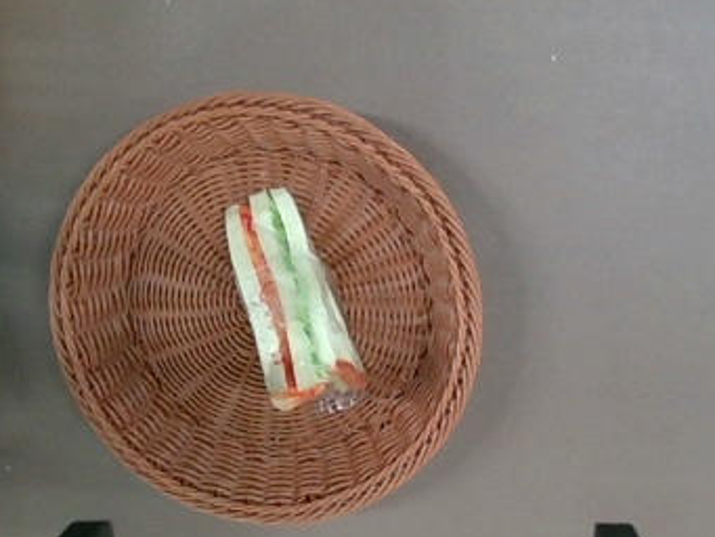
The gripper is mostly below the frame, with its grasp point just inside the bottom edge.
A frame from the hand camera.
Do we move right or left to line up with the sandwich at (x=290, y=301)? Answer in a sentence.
To bring the tool in line with the sandwich at (x=290, y=301), nudge it left.
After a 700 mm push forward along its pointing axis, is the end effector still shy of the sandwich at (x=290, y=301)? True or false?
False
